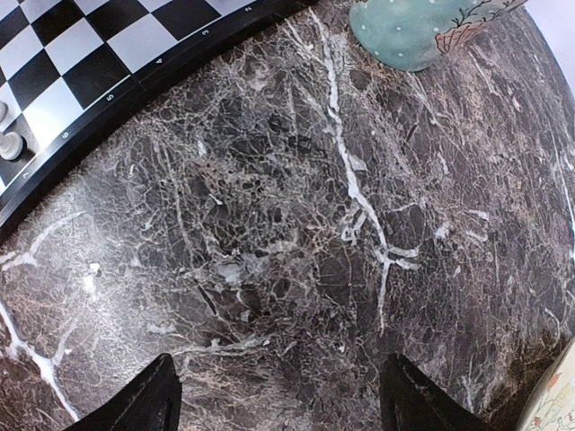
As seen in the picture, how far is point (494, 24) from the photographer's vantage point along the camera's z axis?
227mm

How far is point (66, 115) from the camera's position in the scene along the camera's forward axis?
134 mm

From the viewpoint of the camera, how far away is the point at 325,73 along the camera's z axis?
0.181m

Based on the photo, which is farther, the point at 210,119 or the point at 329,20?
the point at 329,20

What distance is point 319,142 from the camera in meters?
0.175

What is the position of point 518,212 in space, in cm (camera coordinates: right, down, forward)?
(20.0, -0.3, 20.3)

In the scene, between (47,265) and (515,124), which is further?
(515,124)

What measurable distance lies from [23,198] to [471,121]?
30.4cm

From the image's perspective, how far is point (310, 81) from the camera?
0.178 metres

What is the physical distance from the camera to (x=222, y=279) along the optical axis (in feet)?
0.519

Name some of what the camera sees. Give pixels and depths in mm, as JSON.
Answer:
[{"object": "bare marble tabletop", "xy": [296, 225], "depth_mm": 168}, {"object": "mug", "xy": [404, 30], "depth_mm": 149}]

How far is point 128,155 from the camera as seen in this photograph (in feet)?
0.507

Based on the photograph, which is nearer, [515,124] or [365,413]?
[365,413]

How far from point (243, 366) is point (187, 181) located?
4.15 inches

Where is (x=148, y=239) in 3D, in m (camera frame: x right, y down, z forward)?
(-0.069, 0.012, 0.153)

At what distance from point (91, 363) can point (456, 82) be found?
1.050 feet

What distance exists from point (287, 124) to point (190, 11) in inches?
3.67

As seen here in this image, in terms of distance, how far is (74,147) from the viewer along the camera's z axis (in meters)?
0.135
